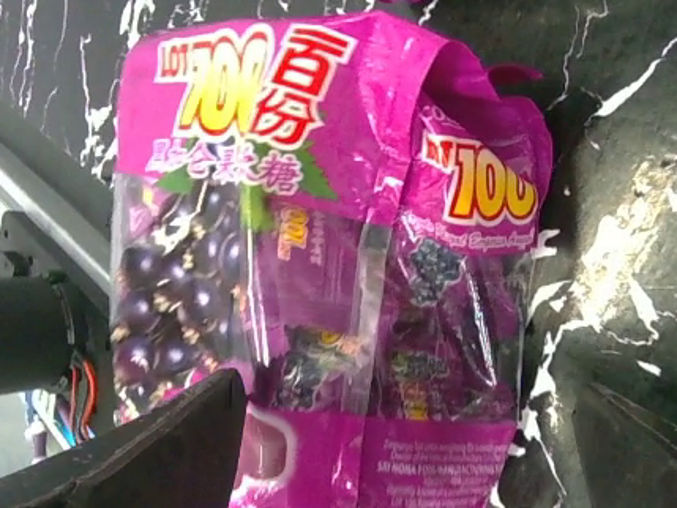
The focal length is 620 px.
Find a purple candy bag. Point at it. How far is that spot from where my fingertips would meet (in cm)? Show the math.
Where the fingertips would meet: at (403, 400), depth ≈ 14.9 cm
Purple candy bag: at (332, 182), depth ≈ 15.2 cm
Forward = object depth − fingertip depth = 15.2 − 14.9 = 0.3 cm
Right of the fingertips ≈ -1.7 cm
Down from the fingertips ≈ -5.3 cm
Distance = √(forward² + right² + down²) = √(0.3² + (-1.7)² + (-5.3)²) = 5.6 cm
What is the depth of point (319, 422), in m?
0.152
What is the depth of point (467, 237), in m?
0.153
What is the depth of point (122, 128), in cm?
19.6
